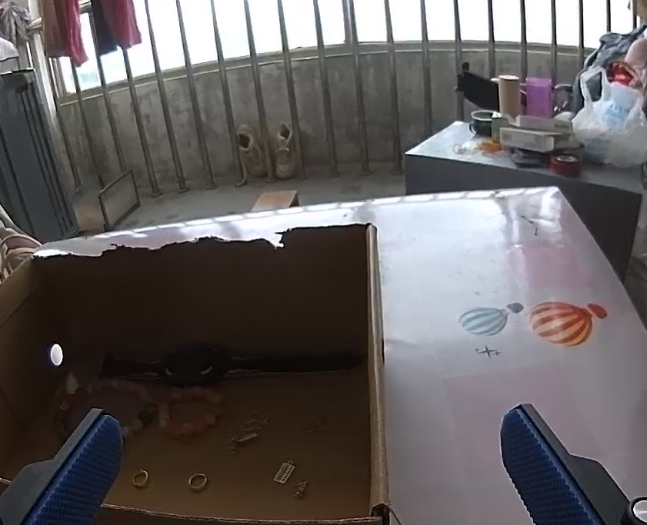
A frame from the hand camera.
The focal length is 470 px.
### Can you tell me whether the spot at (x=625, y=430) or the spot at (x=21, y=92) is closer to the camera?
The spot at (x=625, y=430) is nearer the lens.

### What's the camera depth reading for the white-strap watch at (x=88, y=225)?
There isn't a white-strap watch in this view.

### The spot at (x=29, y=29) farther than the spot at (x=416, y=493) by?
It's 1539 mm farther away.

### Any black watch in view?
yes

